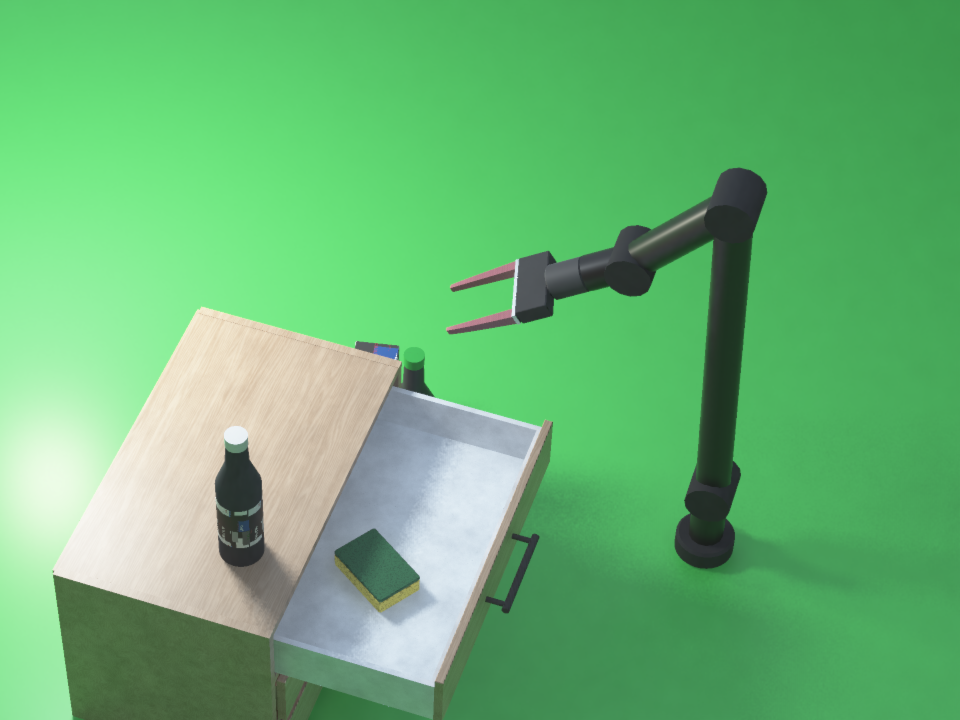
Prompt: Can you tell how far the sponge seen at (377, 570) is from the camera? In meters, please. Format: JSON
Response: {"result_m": 3.60}

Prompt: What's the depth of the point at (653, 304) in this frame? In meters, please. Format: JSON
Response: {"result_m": 4.29}

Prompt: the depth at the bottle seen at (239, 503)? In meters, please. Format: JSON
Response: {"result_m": 3.41}

